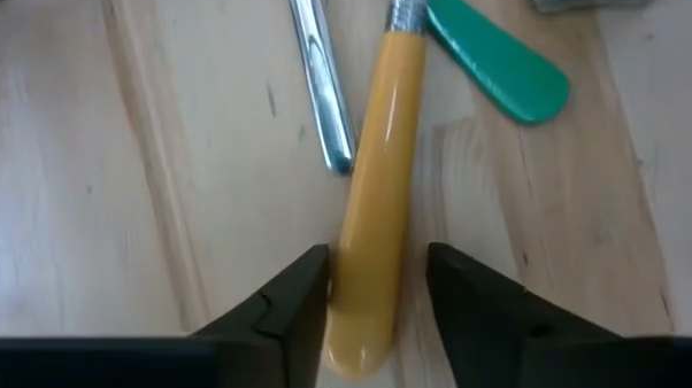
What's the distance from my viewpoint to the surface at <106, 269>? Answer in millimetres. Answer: 98 mm
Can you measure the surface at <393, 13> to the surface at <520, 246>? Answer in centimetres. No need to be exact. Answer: 7 cm
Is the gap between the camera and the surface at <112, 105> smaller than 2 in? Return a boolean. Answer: False
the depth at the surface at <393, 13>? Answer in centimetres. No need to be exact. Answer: 10 cm
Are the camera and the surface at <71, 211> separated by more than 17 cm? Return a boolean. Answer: False
